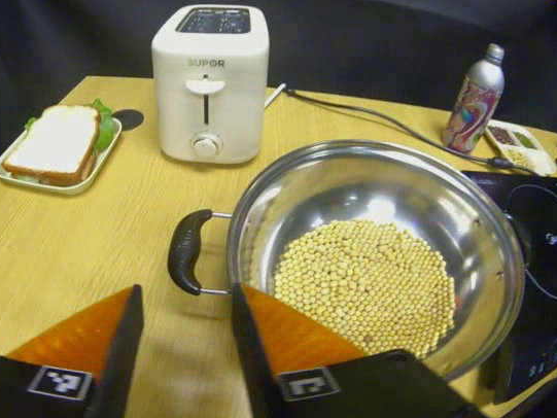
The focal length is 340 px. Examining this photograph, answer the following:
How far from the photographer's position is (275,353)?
10.2 cm

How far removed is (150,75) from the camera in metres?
0.54

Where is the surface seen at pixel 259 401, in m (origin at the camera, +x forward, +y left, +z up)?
(0.090, 0.001, -0.071)

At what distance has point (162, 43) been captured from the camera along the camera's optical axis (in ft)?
0.84

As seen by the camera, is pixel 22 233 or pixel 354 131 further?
pixel 354 131

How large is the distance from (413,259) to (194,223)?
220 mm

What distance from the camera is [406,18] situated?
19.88 inches

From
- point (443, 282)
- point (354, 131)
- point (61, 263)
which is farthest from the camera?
point (354, 131)

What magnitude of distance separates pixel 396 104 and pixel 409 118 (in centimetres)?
4.6

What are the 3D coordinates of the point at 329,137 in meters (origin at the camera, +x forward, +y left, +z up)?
(0.439, -0.073, 0.107)

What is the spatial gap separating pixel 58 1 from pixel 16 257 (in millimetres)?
519

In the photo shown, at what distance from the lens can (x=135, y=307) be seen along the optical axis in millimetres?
137

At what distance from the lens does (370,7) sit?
48.8 cm

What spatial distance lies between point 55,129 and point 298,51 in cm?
45.4

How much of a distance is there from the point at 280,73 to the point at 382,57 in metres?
0.21

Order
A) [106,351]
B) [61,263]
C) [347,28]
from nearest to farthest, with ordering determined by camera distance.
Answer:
[106,351] < [61,263] < [347,28]

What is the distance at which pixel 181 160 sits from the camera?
35.5 centimetres

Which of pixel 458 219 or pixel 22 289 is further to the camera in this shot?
pixel 458 219

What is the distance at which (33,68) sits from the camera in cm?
46.1

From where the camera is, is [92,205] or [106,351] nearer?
[106,351]

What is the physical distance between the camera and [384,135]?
0.46 m

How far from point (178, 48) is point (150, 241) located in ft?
0.68

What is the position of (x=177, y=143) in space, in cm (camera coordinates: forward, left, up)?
(33.7, 10.8, 8.0)
